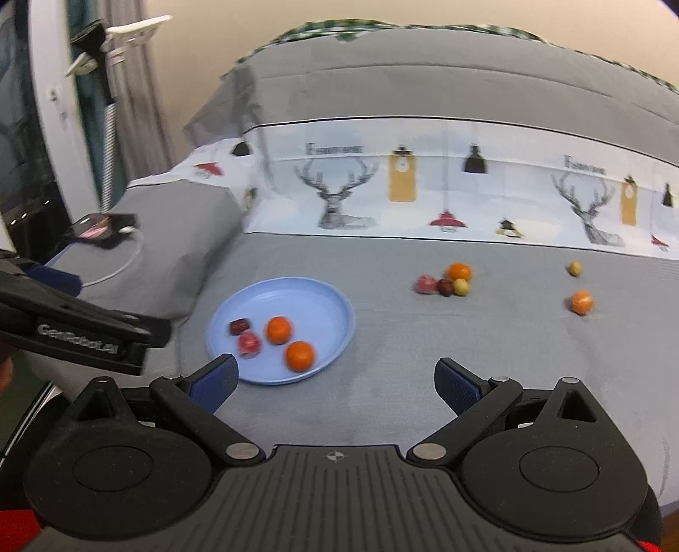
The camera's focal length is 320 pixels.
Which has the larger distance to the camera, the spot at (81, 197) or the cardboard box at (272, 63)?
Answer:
No cardboard box in this image.
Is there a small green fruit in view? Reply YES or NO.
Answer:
YES.
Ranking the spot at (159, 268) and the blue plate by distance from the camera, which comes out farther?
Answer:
The blue plate.
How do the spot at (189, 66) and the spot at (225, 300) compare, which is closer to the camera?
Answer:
The spot at (225, 300).
